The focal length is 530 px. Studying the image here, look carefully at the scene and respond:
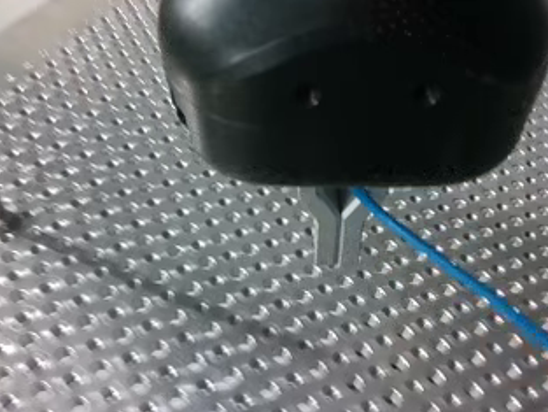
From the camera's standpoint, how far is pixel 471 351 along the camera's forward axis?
29.1 centimetres

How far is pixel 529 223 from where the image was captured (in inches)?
14.35

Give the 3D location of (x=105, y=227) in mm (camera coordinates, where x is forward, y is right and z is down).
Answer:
(323, -100, 13)

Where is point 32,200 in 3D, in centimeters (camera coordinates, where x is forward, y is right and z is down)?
(33.2, -14.7, -0.3)

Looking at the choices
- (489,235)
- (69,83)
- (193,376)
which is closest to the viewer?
(193,376)

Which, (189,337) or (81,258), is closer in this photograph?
(189,337)

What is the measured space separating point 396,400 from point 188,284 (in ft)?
0.420

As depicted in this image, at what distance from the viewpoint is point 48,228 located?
31.9cm

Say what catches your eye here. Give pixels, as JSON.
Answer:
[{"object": "blue cable", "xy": [480, 293]}]

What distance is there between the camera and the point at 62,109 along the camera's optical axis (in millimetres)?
394

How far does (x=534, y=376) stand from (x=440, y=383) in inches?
2.12

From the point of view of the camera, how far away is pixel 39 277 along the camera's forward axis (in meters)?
0.295

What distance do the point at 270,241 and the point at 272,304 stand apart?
4.6 centimetres

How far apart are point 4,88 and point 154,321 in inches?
9.17

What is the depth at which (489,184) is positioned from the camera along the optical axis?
38.9 cm

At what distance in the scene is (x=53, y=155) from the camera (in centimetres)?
36.1

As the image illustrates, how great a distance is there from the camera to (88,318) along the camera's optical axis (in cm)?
28.1

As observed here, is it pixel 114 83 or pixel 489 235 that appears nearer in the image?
pixel 489 235
